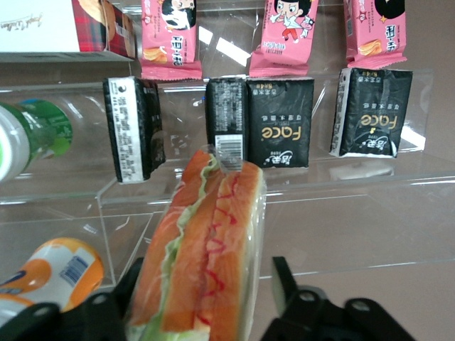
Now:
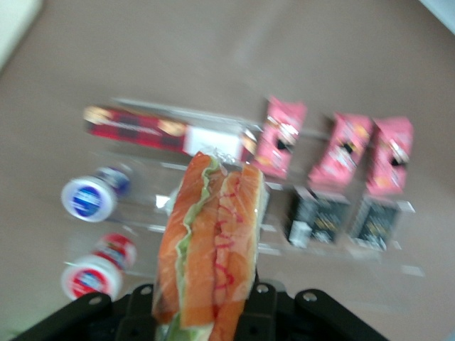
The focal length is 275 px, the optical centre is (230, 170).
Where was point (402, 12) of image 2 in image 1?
out of view
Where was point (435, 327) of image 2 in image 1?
out of view
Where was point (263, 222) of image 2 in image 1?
hidden
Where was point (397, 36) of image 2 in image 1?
out of view
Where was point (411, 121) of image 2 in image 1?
out of view
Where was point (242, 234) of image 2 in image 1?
moved
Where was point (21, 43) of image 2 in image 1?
out of view
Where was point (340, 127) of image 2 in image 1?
out of view
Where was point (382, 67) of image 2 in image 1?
out of view
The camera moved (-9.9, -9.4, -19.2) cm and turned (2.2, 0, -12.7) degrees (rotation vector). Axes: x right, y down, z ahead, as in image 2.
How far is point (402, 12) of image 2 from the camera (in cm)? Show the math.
In image 1: out of view, so can't triangulate
Estimated depth ≈ 46.0 cm
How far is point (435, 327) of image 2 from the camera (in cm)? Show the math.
In image 1: out of view, so can't triangulate
Estimated depth ≈ 59.8 cm
